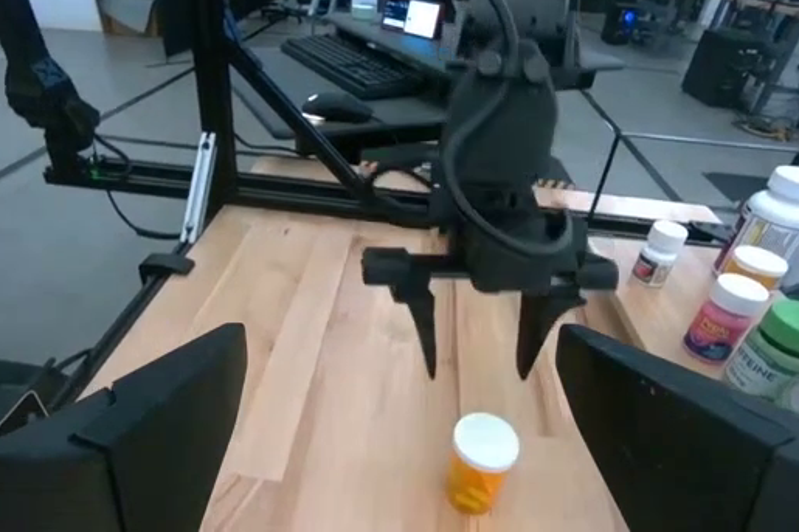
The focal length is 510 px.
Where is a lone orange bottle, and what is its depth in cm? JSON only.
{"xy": [484, 462], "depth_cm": 33.7}
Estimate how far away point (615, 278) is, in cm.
35.3
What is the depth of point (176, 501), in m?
0.07
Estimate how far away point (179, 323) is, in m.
0.53
